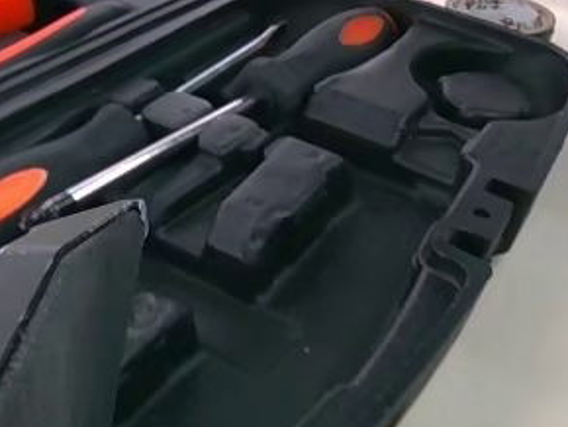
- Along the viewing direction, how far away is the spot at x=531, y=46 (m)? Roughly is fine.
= 0.29
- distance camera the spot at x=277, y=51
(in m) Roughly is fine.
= 0.30
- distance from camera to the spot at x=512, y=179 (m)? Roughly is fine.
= 0.22
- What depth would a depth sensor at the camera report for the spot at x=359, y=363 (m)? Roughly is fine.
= 0.18
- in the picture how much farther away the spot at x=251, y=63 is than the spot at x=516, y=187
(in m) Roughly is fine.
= 0.06
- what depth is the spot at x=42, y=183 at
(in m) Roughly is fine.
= 0.21
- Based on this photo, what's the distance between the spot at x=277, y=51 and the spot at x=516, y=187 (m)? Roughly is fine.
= 0.12
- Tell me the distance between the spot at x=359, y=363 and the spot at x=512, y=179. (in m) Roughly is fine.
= 0.07
